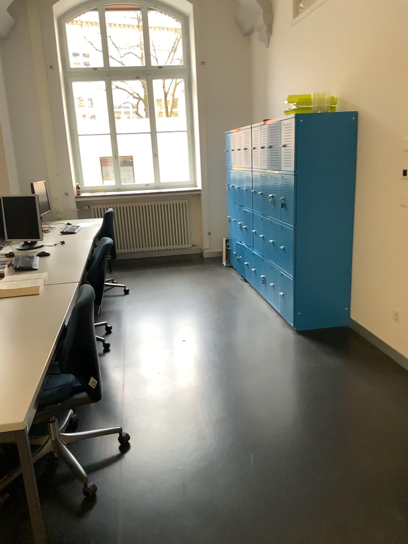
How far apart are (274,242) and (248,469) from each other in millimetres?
2272

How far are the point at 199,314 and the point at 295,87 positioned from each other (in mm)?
2491

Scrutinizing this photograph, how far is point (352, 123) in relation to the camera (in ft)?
11.4

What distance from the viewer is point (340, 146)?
3533 millimetres

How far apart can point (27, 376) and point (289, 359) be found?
2080 mm

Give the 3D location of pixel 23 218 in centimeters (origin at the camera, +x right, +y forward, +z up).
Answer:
(-164, 412, 43)

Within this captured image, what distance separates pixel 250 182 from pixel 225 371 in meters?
2.08

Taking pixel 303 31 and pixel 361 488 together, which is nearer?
pixel 361 488

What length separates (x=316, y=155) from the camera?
11.5 ft

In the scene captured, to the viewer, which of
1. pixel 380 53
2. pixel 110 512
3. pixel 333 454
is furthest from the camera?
pixel 380 53

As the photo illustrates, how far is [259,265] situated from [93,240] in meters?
1.64

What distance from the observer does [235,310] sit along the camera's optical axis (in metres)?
4.37

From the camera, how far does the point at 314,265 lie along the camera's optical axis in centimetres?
372

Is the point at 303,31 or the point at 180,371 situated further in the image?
the point at 303,31

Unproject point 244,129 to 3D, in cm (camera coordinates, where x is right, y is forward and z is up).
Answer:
(44, 477, 144)

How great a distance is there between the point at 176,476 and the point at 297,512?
58 centimetres

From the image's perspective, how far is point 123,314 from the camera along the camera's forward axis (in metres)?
4.36

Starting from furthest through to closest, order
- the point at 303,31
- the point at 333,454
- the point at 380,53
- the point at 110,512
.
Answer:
1. the point at 303,31
2. the point at 380,53
3. the point at 333,454
4. the point at 110,512

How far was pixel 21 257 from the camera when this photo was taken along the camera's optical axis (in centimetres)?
352

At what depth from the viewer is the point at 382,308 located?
10.9ft

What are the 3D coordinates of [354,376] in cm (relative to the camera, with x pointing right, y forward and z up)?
(101, 301, -73)

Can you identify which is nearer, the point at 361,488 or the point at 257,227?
the point at 361,488

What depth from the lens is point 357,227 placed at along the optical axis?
3.62m
